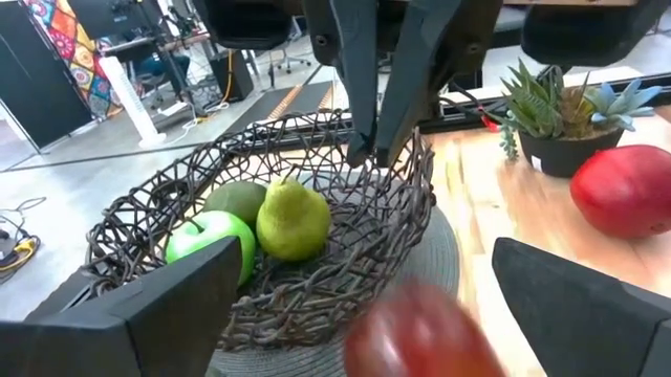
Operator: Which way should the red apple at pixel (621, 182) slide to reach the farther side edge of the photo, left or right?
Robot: Left.
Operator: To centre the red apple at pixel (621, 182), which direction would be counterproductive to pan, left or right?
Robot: Left.
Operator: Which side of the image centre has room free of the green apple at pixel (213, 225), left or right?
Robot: Right.
